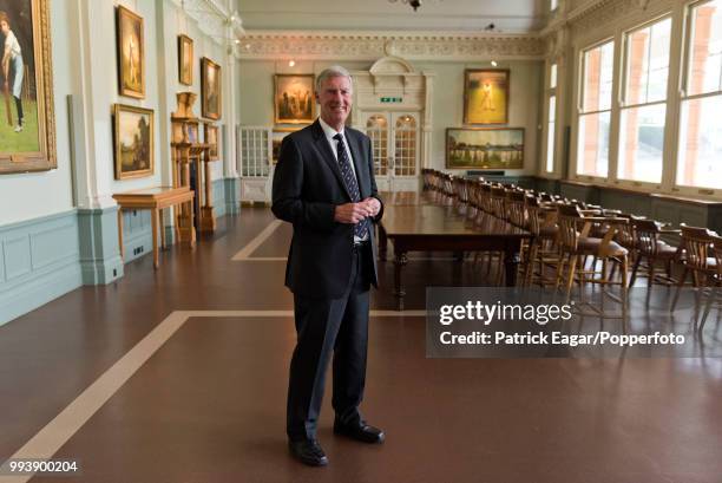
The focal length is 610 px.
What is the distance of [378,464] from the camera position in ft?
10.5

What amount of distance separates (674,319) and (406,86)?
13.5 m

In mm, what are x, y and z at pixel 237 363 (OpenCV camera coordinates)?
(-976, 962, 4840)

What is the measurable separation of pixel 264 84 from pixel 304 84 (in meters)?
1.22

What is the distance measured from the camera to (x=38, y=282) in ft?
21.6

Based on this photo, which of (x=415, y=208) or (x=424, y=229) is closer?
(x=424, y=229)

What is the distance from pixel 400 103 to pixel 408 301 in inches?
494

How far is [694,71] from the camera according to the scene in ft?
33.4

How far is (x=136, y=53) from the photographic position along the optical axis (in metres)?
9.43

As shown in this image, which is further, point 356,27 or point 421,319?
point 356,27

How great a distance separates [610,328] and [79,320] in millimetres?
5164

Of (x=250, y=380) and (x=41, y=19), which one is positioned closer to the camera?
(x=250, y=380)

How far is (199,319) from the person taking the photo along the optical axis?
6.11 metres

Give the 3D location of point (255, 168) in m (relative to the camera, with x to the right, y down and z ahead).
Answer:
(-3.18, -2.20, 18.42)

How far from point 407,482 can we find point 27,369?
3218mm

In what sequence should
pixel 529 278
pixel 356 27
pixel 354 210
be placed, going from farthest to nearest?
pixel 356 27 → pixel 529 278 → pixel 354 210

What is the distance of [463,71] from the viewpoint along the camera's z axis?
18.5 meters

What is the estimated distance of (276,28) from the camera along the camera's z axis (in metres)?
18.3

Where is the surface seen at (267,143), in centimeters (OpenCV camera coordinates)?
(-280, -292, 1823)

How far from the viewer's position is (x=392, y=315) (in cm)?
626

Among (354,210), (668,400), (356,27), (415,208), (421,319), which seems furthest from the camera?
(356,27)

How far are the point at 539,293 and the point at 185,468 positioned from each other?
5067mm

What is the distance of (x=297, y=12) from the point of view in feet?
60.0
